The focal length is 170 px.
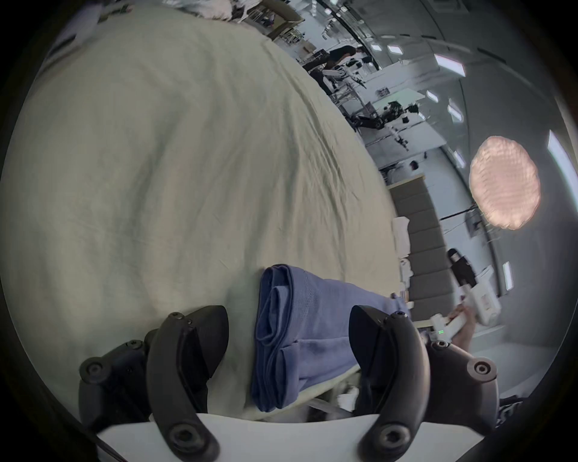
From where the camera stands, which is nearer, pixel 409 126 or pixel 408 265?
pixel 408 265

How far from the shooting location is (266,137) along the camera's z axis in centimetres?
19.8

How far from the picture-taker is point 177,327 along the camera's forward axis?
0.063 metres

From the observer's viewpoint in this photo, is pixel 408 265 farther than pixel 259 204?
Yes

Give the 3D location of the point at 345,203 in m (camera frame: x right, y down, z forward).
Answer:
(0.116, -0.058, 0.339)

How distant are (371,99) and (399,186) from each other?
5.084 m

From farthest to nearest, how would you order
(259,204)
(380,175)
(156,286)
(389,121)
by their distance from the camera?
(389,121)
(380,175)
(259,204)
(156,286)

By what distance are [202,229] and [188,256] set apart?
2.3 centimetres

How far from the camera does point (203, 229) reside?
112 mm

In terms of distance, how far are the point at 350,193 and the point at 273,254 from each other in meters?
0.308

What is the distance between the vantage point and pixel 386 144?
9.240 feet

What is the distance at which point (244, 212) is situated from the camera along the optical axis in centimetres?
14.4

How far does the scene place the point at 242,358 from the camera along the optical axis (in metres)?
0.102

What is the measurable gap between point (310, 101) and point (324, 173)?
0.308 metres

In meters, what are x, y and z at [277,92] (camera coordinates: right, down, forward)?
(-0.025, -0.283, 0.271)

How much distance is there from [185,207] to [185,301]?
63mm

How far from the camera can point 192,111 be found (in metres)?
0.122

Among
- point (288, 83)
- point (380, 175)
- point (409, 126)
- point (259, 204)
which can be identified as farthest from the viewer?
point (409, 126)

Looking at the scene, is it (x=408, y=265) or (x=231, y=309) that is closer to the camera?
(x=231, y=309)

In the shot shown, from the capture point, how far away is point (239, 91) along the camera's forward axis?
182mm

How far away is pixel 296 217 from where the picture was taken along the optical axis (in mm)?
198

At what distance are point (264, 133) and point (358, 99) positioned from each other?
425.1 centimetres

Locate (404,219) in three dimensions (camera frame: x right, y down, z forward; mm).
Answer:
(673, -70, 850)
